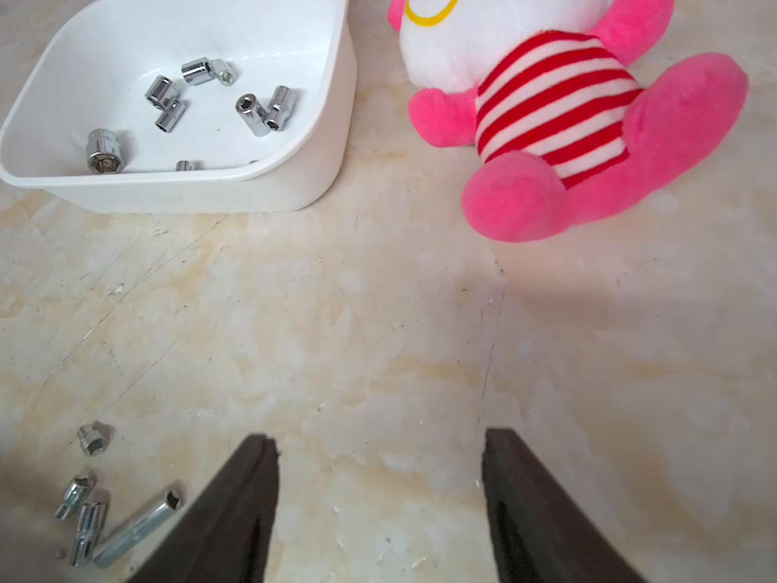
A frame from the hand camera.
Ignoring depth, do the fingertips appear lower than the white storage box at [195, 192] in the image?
yes

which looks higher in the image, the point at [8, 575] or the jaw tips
the jaw tips

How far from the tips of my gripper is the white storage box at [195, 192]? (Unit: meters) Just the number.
0.197

